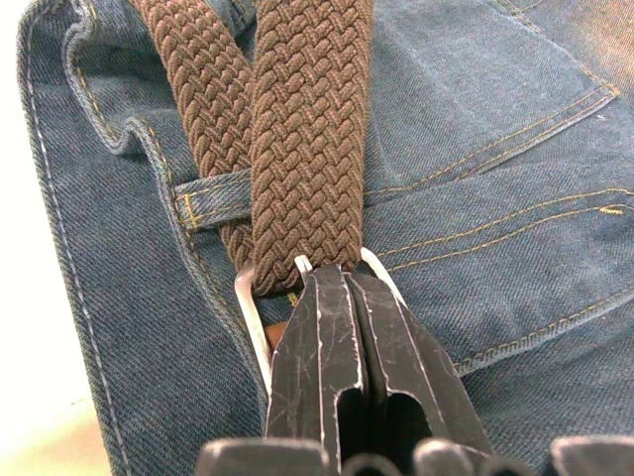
Which is nearer to us in this shot, the buckle at pixel (254, 320) or the spot at pixel (467, 66)?
Answer:
the buckle at pixel (254, 320)
Can you tell how far the spot at pixel (56, 201) is from the camera?
Answer:
11.6 cm
Please give distance of the spot at pixel (56, 201) from the spot at pixel (467, 66).
Answer:
18.4 cm
